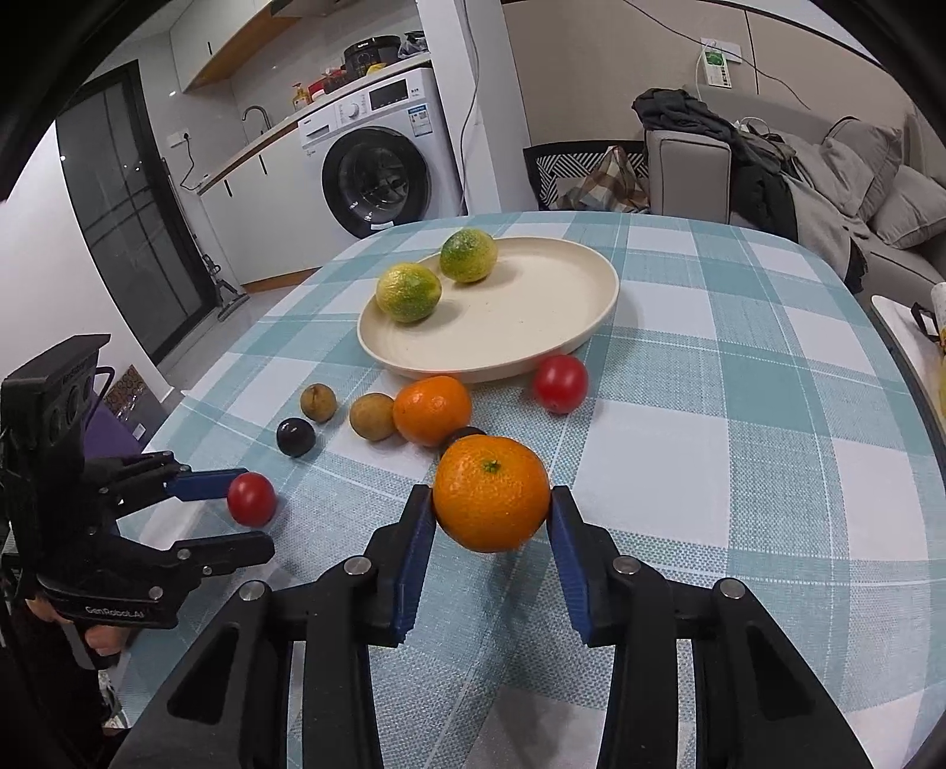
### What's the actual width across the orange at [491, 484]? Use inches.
Around 1.4 in.

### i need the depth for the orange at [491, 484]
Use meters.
Around 0.100 m.

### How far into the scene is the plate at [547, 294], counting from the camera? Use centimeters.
Around 25.9 cm.

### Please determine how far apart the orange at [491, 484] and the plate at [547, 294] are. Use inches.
Around 7.7 in.

